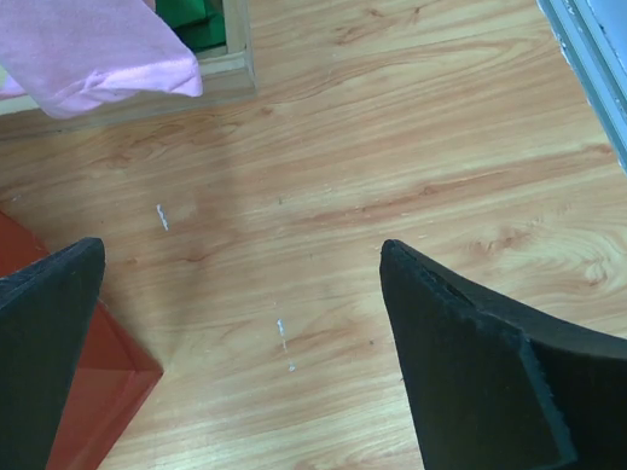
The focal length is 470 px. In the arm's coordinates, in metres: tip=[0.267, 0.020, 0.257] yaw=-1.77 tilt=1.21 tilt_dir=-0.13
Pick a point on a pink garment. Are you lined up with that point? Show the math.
Pink garment: pixel (54, 0)
Going straight down, the gripper lands at: (307, 315)
Gap right in the picture ≈ -0.080 m
Gap up in the picture ≈ 0.109 m
Picture right, in the arm's axes = (cos(yaw), sin(yaw)) = (cos(-1.77), sin(-1.77)) = (-0.198, -0.980)
Picture up, in the arm's axes = (-sin(yaw), cos(yaw)) = (0.980, -0.198)
Move = gap right × picture right + gap up × picture up = -0.080 × (-0.198, -0.980) + 0.109 × (0.980, -0.198) = (0.123, 0.057) m
Goal = tip + move = (0.267, 0.020) + (0.123, 0.057) = (0.390, 0.077) m
Distance to move = √(0.123² + 0.057²) = 0.136 m
Lined up (within 0.02 m)? 0.136 ≥ 0.02, so no
